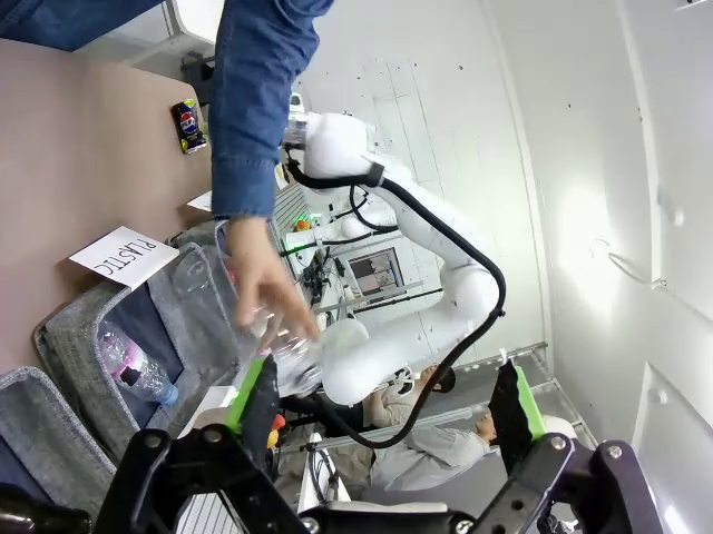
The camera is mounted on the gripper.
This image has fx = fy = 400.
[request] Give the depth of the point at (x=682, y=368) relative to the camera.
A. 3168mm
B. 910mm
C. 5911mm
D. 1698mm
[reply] D
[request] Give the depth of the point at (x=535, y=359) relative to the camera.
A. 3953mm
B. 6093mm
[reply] A
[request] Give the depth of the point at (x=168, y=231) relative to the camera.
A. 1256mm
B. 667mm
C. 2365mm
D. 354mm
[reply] B
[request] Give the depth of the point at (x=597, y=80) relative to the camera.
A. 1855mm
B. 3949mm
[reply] A
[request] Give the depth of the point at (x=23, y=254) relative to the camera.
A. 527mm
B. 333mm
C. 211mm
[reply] B
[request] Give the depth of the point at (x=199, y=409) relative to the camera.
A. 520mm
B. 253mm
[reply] A
